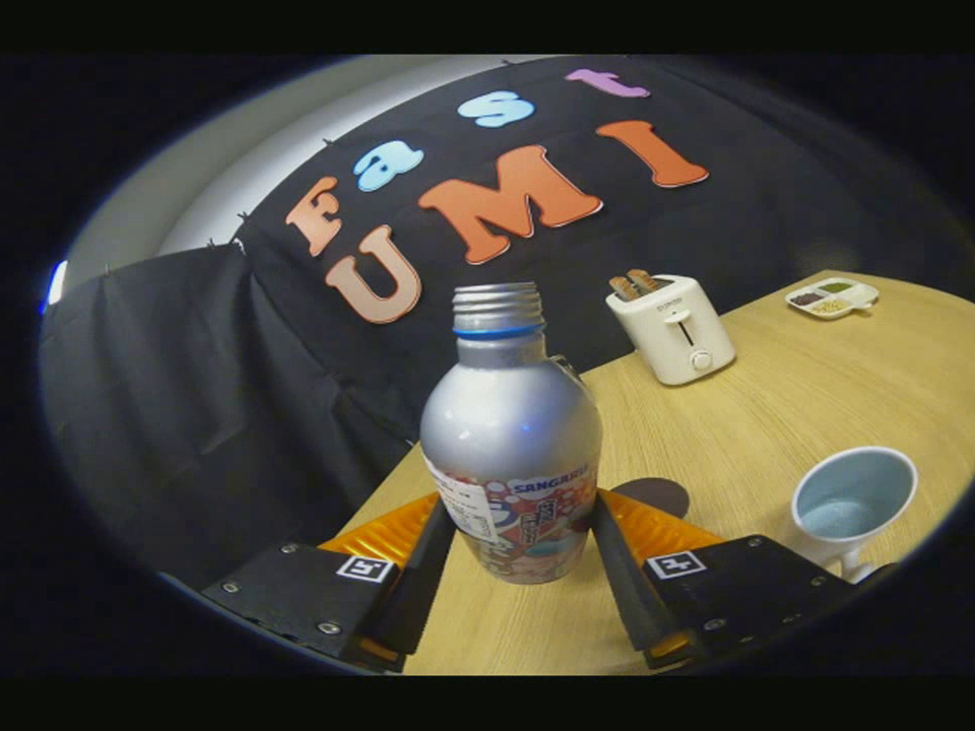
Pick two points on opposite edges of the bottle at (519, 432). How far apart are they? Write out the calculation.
Physical size ≈ 6.1 cm
Opposite edges: (421, 423), (600, 440)
Size in pixels = √((600 − 421)² + (440 − 423)²) = 180 px
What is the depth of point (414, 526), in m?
0.110
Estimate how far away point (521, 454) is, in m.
0.096
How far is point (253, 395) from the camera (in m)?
1.012
